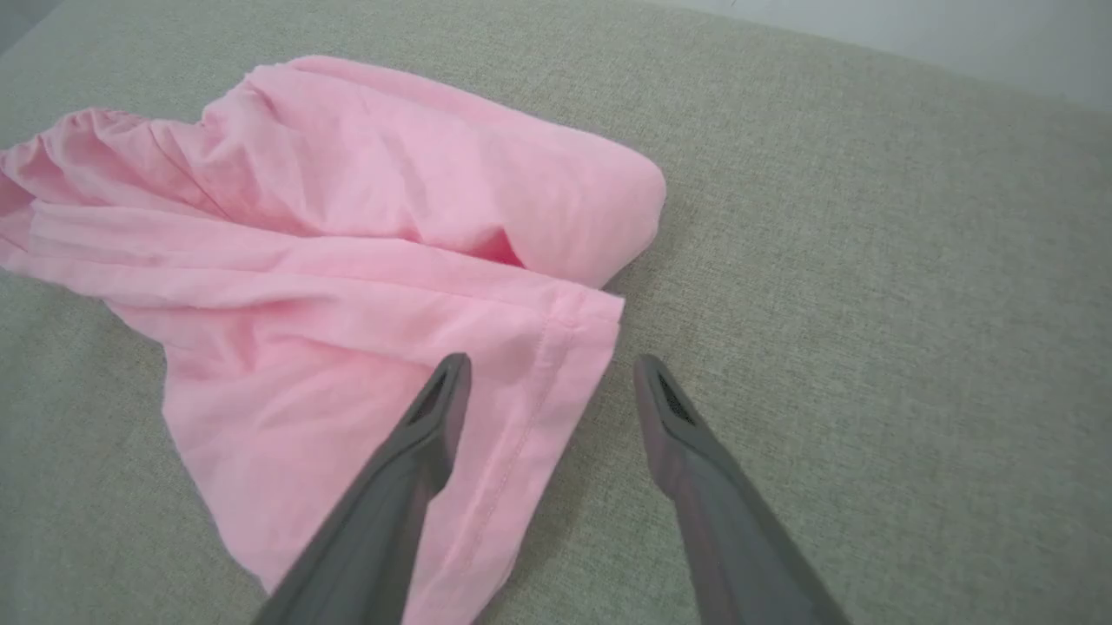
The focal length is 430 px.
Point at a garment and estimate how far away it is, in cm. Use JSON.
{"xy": [347, 259], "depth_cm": 14.8}
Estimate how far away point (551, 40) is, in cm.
25.8
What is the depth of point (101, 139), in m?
0.177
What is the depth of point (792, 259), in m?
0.175
